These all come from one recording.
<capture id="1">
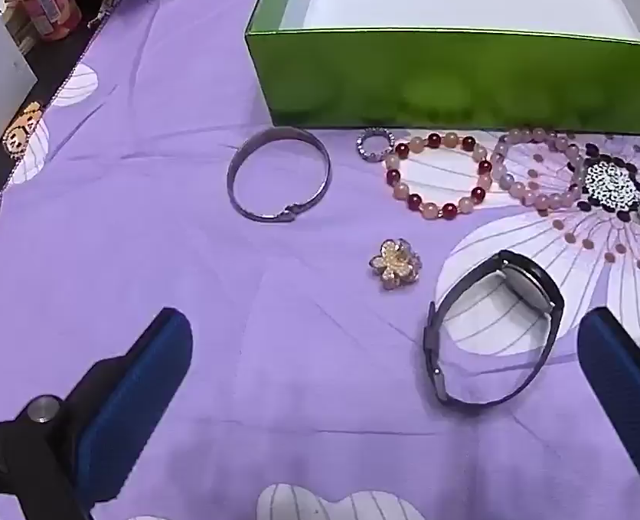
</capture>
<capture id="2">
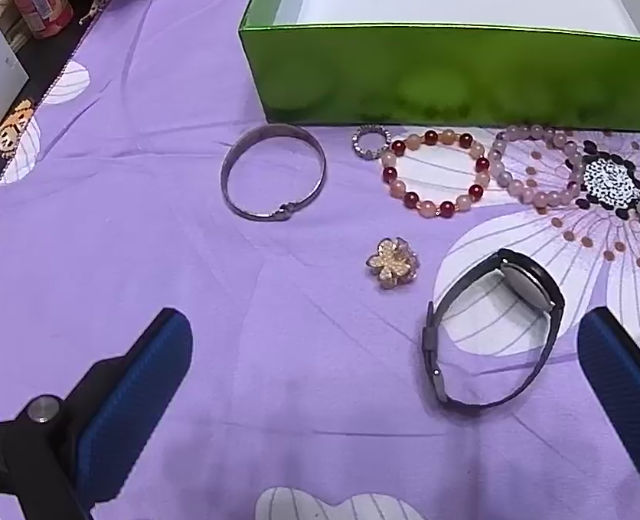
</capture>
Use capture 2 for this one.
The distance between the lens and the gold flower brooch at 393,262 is 21.7 cm.
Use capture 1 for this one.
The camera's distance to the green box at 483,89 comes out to 23.0 cm.
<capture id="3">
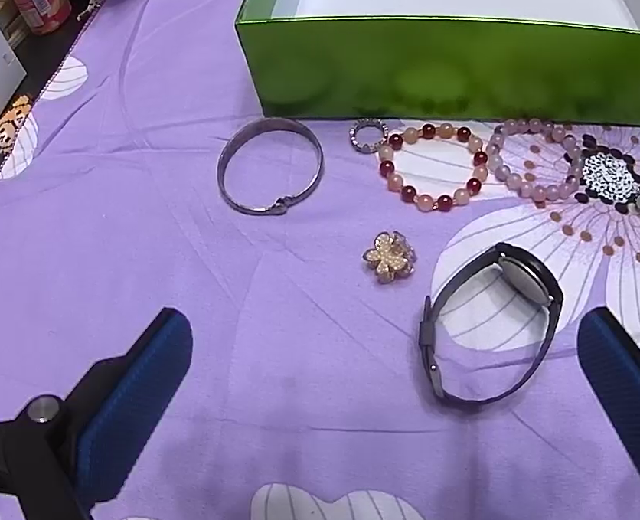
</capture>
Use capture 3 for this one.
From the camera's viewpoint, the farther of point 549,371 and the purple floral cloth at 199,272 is the purple floral cloth at 199,272.
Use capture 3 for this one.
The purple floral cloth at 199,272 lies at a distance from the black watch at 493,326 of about 14.7 cm.
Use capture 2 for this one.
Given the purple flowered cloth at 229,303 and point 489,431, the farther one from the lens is the purple flowered cloth at 229,303.
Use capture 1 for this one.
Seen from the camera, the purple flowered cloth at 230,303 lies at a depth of 23.7 cm.
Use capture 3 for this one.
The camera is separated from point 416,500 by 17.9 cm.
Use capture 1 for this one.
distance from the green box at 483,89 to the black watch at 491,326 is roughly 12.6 cm
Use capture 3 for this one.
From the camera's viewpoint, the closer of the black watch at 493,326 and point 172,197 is the black watch at 493,326.
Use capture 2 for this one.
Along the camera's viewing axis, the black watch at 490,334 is 20.7 cm out.
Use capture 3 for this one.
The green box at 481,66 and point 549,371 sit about 15.5 cm from each other.
